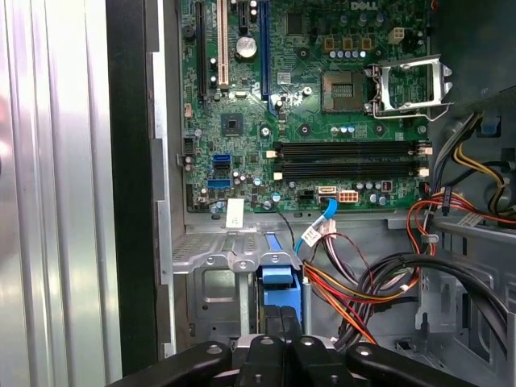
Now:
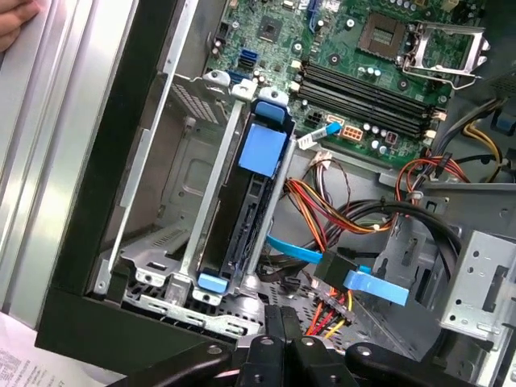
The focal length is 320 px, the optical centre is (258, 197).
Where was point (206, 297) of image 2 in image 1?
out of view
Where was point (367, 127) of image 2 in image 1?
[360, 186]
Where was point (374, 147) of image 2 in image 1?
[373, 201]
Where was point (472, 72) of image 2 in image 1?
[442, 100]
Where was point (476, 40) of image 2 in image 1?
[435, 68]
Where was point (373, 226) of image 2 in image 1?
[401, 288]
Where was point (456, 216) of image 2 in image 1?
[481, 261]
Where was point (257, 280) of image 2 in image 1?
hidden
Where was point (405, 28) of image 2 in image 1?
[361, 75]
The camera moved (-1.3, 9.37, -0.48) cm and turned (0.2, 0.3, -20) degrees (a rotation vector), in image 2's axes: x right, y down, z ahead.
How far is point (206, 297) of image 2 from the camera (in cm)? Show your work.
Match in image 1: out of view, so can't triangulate
Estimated depth ≈ 19.0 cm
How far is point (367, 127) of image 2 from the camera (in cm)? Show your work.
Match in image 1: (360, 186)
Lens distortion: small
With the camera's turn undone = (360, 186) rotated by (-0.2, -0.3, 20) degrees = (356, 222)
Parallax in y = 222 - 127 = 95 px
Pixels from centre = 222 - 197 = 25 px
Depth = (focal length * move down - pixels from centre * move ahead) / parallax = (320 * 9.37 - 25 * (-0.48)) / 95 = (2998.4 - (-12)) / 95 = 3010.4 / 95 = 31.7 cm
